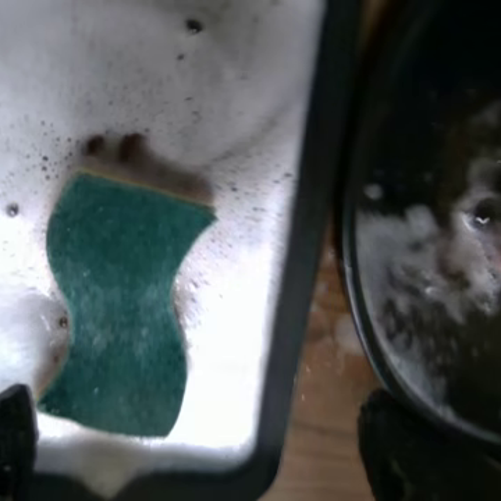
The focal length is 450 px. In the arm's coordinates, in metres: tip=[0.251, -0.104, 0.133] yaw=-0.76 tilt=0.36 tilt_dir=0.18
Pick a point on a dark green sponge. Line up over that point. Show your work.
Dark green sponge: pixel (125, 228)
Spot straight below the gripper: (142, 284)
Gap right in the picture ~ -0.007 m
Gap up in the picture ~ 0.025 m
Picture right, in the arm's axes = (cos(yaw), sin(yaw)) = (cos(-0.76), sin(-0.76)) = (0.725, -0.689)
Picture up, in the arm's axes = (-sin(yaw), cos(yaw)) = (0.689, 0.725)
Move = gap right * picture right + gap up * picture up = -0.007 * (0.725, -0.689) + 0.025 * (0.689, 0.725) = (0.012, 0.023) m
Target = tip + move = (0.251, -0.104) + (0.012, 0.023) = (0.263, -0.081) m
Distance to move = sqrt(0.012**2 + 0.023**2) = 0.026 m
Lined up before the move (within 0.02 m)? 0.026 >= 0.02, so no
